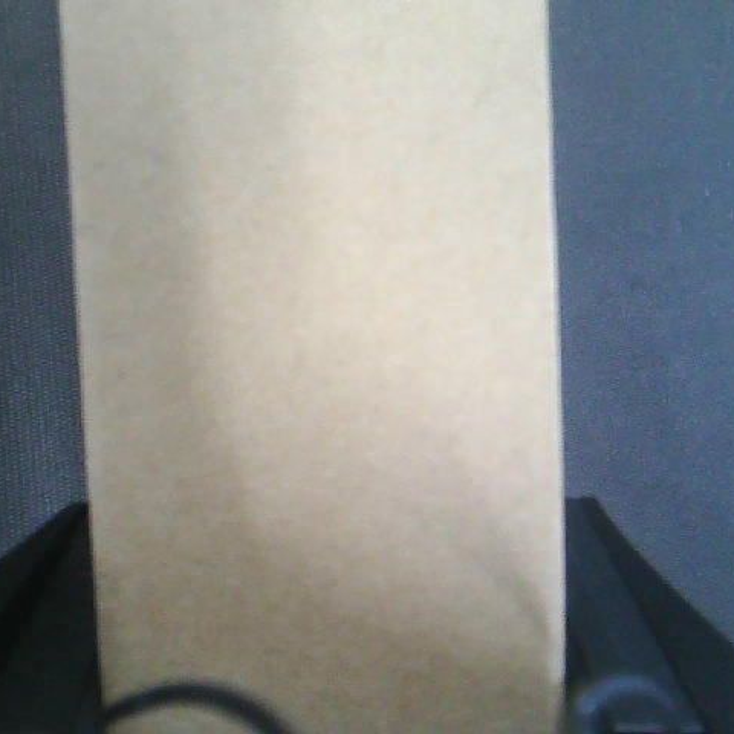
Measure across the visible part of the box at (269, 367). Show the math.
Physical size ≈ 4.9 cm
Endpoints: (83, 374), (557, 358)
Size in the image = sqrt((557 - 83)^2 + (374 - 358)^2) = 474 px
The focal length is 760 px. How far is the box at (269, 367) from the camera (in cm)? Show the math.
Depth = focal length * physical size / size in the image = 760 * 4.9 / 474 = 7.9 cm
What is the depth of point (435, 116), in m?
0.079
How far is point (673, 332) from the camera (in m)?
0.296
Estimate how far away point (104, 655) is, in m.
0.077
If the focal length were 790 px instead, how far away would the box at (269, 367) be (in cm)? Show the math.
Depth = focal length * physical size / size in the image = 790 * 4.9 / 474 = 8.2 cm
